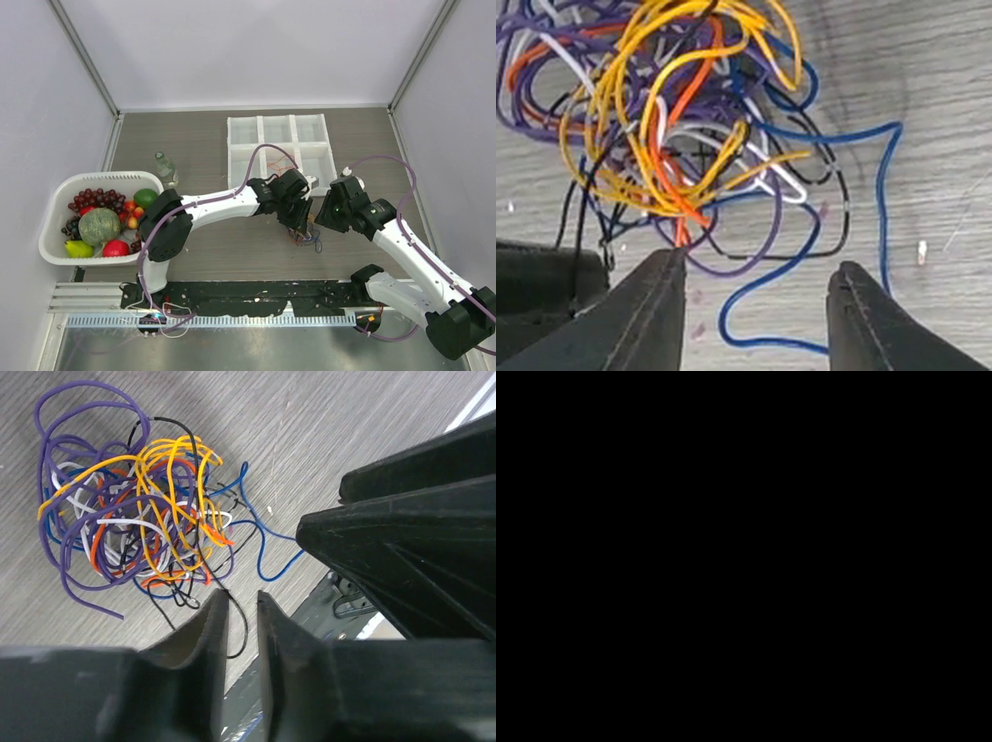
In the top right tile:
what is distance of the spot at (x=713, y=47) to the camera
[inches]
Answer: 8.0 inches
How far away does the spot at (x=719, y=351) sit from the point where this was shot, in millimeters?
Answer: 290 millimeters
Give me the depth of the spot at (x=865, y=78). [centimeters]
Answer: 22.9 centimeters
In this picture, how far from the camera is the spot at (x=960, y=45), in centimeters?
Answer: 21.5 centimeters
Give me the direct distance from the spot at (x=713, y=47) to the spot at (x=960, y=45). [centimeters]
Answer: 7.1 centimeters
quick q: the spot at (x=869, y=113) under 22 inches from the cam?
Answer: yes
